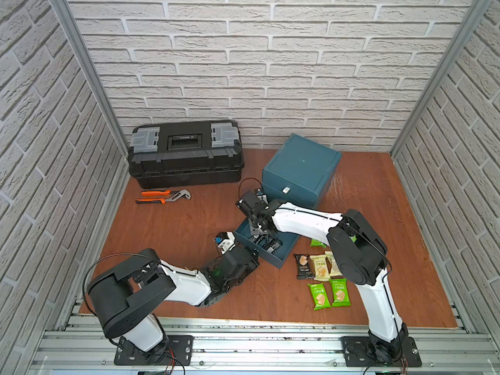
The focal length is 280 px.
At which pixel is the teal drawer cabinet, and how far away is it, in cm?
(301, 170), 87.8 cm
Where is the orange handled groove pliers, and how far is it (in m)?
(168, 195), 1.073 m
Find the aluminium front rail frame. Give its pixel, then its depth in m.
(239, 363), 0.751 m
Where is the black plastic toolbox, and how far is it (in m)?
(179, 154), 0.987 m
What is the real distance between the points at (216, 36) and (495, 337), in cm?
118.6
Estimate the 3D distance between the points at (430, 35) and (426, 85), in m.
0.180
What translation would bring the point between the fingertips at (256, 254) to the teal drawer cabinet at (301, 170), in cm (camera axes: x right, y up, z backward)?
14.0, 27.1, 2.5
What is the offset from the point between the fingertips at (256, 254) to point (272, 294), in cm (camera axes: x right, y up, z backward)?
4.8, -11.1, 4.5
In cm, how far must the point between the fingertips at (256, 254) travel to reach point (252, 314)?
17.4
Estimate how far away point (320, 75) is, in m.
0.996
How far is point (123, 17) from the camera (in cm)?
84.5
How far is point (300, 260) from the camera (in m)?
0.908
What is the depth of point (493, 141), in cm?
76.4
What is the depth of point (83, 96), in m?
0.953
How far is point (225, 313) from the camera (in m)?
0.821
